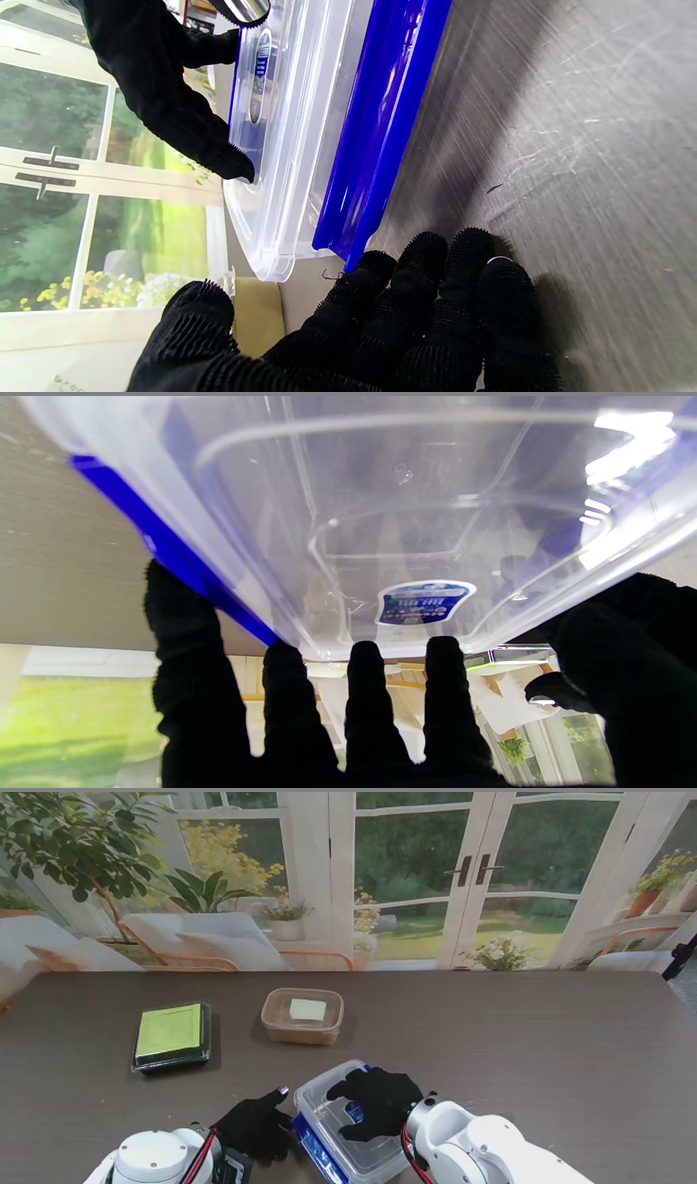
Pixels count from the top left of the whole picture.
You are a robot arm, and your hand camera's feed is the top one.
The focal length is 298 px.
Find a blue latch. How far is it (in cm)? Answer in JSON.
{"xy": [375, 125], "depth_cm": 12.6}
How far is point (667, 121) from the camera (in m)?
0.08
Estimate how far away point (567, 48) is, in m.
0.10
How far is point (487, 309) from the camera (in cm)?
9.5
